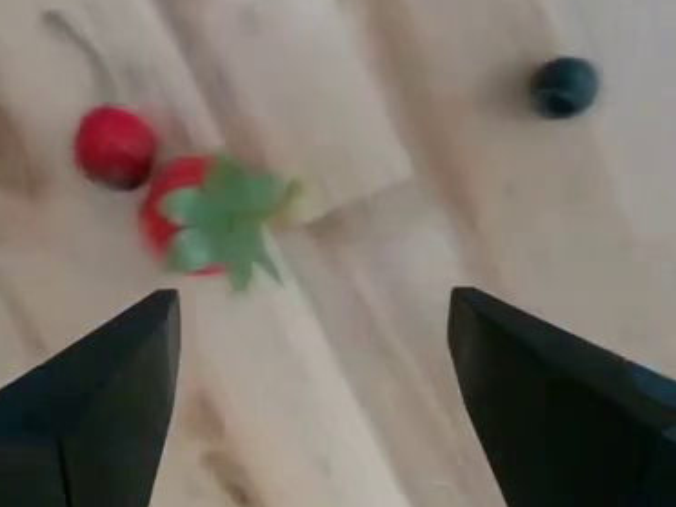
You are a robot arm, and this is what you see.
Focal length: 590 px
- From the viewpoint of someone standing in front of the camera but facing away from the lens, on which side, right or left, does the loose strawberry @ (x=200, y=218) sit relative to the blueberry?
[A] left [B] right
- [A]
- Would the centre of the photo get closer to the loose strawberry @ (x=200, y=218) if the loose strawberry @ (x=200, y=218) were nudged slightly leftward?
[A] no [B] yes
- [A]
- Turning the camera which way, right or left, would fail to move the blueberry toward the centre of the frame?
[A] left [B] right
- [A]
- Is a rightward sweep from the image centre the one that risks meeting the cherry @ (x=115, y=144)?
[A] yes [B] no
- [B]
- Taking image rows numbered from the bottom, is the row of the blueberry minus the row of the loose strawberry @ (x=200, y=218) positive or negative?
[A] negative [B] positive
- [B]
